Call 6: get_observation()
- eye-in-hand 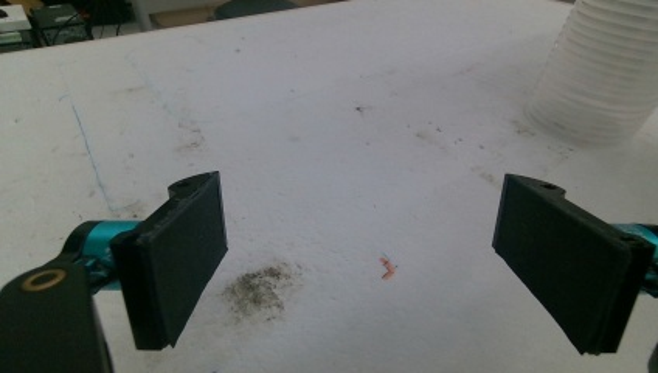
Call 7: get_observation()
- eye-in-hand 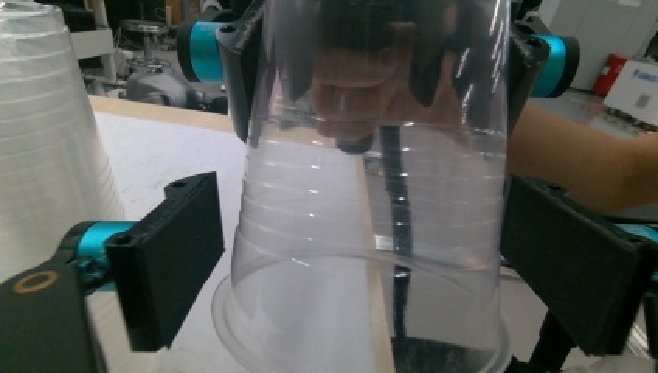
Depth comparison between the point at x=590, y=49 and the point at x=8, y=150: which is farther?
the point at x=590, y=49
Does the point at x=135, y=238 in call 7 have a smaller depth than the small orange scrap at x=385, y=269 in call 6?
yep
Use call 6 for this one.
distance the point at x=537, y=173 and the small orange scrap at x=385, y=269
12.3 cm
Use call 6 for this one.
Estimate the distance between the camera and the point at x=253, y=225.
16.2 cm
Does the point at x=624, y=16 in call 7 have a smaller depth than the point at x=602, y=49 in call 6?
nope
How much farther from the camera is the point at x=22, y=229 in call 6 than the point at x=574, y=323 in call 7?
8.6 cm
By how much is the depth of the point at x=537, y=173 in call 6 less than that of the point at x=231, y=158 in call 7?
24.6 cm
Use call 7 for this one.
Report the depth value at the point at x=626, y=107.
388.0 cm
